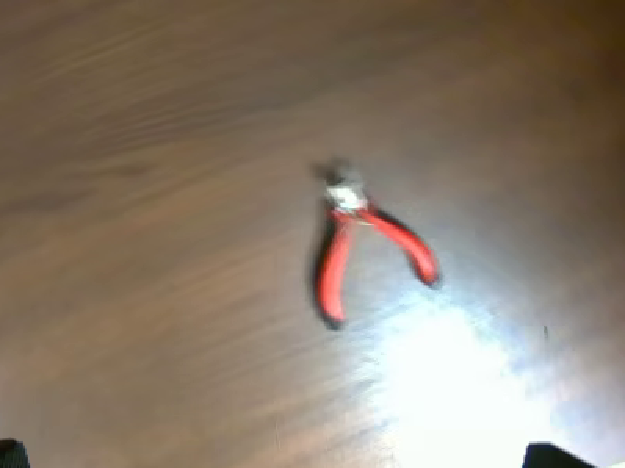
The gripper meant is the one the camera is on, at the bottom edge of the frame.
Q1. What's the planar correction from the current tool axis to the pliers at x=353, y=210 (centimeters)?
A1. right by 5.1 cm; down by 2.3 cm

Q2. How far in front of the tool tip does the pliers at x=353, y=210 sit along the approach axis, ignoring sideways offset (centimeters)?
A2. 24.0 cm

